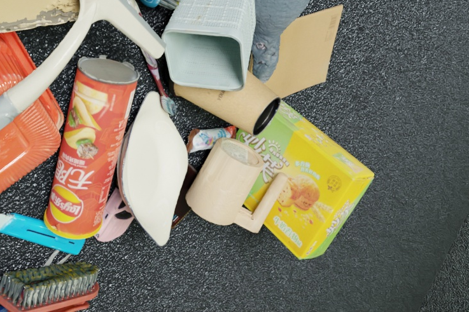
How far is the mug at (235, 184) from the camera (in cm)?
86.9
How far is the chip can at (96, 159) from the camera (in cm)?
68.1
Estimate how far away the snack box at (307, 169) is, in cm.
90.5
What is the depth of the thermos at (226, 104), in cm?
75.2
